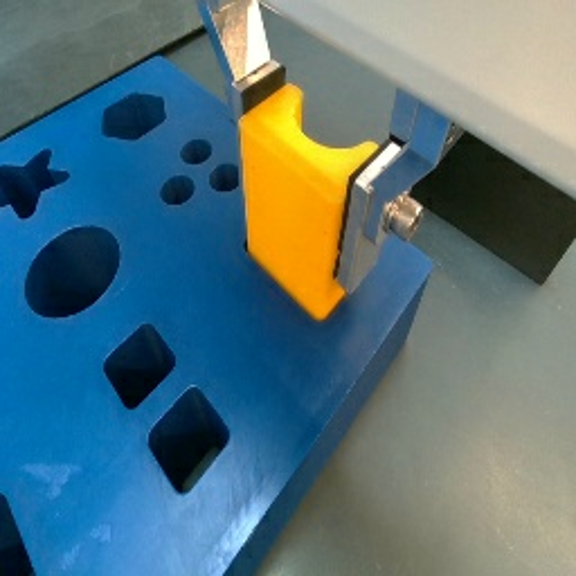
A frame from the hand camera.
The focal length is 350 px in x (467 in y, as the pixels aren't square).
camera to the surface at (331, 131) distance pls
296 mm
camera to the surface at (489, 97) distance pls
64 mm
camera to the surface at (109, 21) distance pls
330 mm
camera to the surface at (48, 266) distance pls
175 mm
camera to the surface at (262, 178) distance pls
131 mm
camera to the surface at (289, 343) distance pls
144 mm
